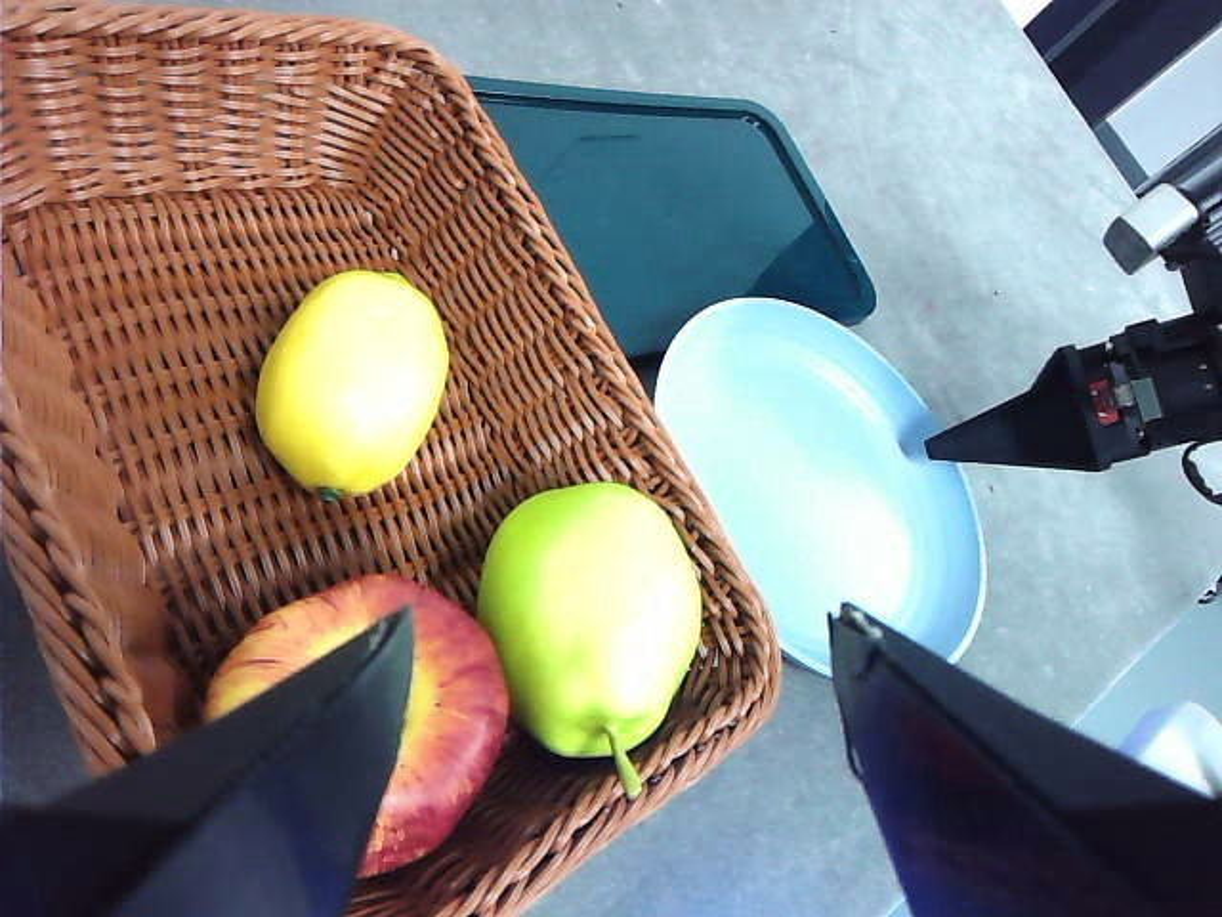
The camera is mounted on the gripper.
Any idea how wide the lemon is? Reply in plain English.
Best guess: 5.4 centimeters.

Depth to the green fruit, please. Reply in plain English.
Roughly 24.4 centimeters from the viewpoint.

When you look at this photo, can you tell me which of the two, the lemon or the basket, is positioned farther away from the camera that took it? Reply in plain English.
That would be the basket.

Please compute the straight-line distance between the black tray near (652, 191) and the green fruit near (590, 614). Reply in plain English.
I get 29.5 centimeters.

